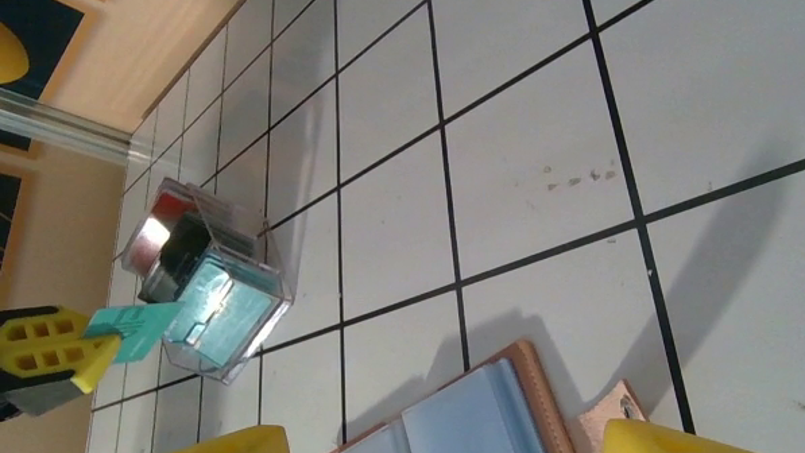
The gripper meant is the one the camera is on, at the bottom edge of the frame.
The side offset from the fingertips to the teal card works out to 0.195 m to the left.
